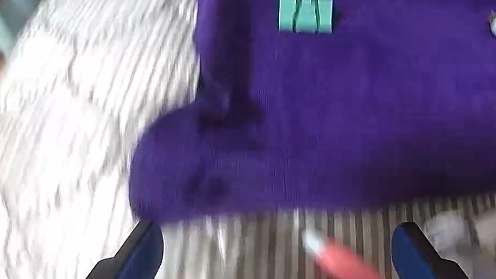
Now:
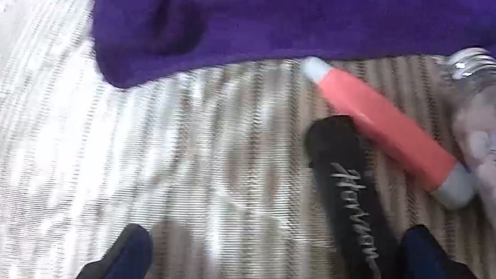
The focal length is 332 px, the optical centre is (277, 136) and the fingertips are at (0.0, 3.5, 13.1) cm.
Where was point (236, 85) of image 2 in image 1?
[255, 234]
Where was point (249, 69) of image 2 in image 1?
[265, 216]
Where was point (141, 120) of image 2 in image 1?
[174, 259]
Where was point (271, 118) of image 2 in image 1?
[284, 265]
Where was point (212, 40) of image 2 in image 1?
[235, 200]
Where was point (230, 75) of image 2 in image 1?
[250, 223]
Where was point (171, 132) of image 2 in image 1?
[201, 273]
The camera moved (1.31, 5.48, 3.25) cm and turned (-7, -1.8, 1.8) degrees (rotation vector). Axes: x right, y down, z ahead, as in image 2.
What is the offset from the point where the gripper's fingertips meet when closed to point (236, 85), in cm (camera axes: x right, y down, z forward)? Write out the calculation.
In image 1: (255, 234)
Lens distortion: small
Without the rotation = (255, 234) rotated by (7, 1.8, -1.8) degrees = (268, 192)
Shift in y = 192 − 85 = 107 px
Pixels from centre = 192 − 136 = 56 px
Depth = (focal length × move down − pixels from centre × move ahead) / shift = (332 × 5.48 − 56 × 3.25) / 107 = (1819.36 − 182) / 107 = 1637.36 / 107 = 15.3 cm
Right of the camera = (x − centre x) × depth / focal length = (236 − 277) × 15.3 / 332 = -1.9 cm
Down from the camera = (y − centre y) × depth / focal length = (85 − 136) × 15.3 / 332 = -2.4 cm
Offset = (right, down, depth) − fingertips = (-1.9, -2.4, 15.3) − (0.0, 3.5, 13.1) = (-1.9, -5.9, 2.2) cm
Between the fingers? no
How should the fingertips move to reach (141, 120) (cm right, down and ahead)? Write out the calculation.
In image 1: (174, 259)
Lens distortion: too large to triangulate
Estimated depth ≈ 13.9 cm
Right of the camera ≈ -6.1 cm
Down from the camera ≈ -0.7 cm
Offset = (right, down, depth) − fingertips = (-6.1, -0.7, 13.9) − (0.0, 3.5, 13.1) = (-6.1, -4.2, 0.8) cm
Between the fingers? no
